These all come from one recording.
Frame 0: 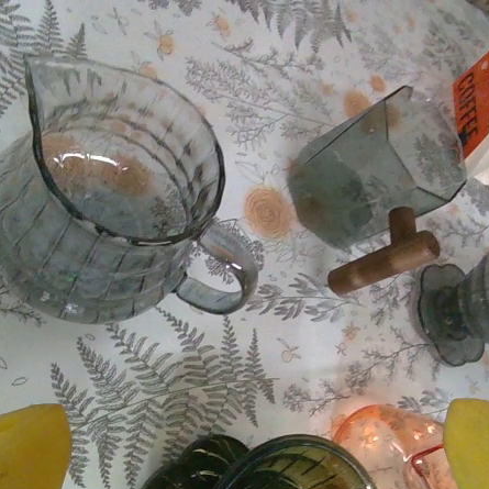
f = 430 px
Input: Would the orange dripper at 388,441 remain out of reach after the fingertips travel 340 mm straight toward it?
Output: no
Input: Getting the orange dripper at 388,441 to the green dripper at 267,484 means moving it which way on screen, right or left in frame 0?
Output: left
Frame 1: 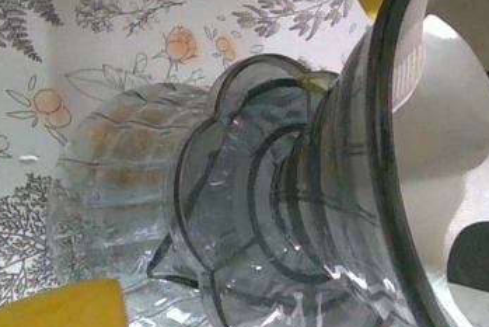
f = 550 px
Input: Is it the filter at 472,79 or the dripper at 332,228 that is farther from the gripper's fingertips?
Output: the filter
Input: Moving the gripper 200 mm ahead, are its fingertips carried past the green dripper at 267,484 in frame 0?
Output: yes
